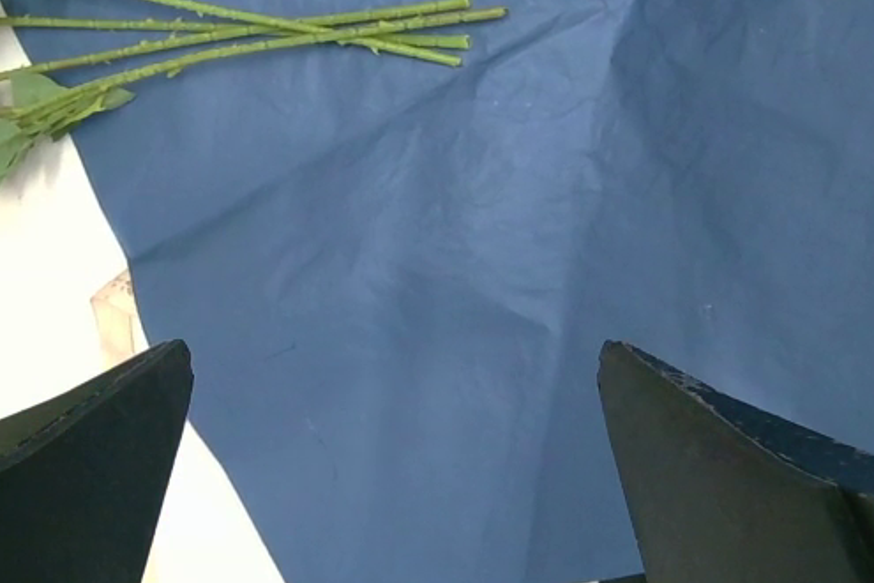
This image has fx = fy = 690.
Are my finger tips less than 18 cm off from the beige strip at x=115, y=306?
nope

